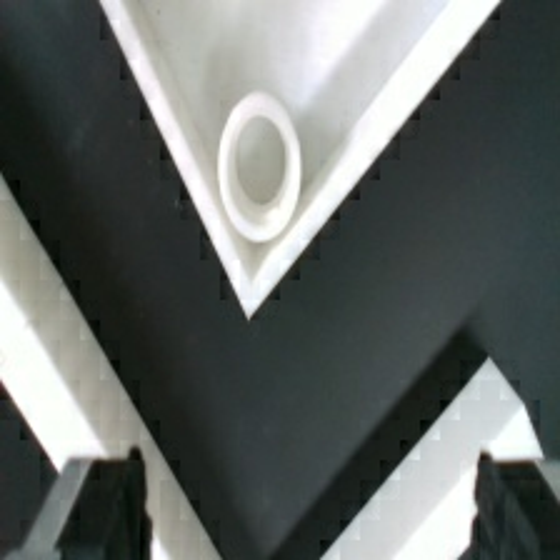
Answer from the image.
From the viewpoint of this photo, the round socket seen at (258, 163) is 7.0 inches away.
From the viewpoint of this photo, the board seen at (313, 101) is 6.9 inches away.
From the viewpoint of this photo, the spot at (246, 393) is 7.8 inches away.
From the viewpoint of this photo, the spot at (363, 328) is 7.7 inches away.
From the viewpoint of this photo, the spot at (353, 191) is 7.3 inches away.
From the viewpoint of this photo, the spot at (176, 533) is 7.2 inches away.
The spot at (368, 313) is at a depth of 7.7 inches.
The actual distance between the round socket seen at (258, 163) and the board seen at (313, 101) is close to 1.1 inches.
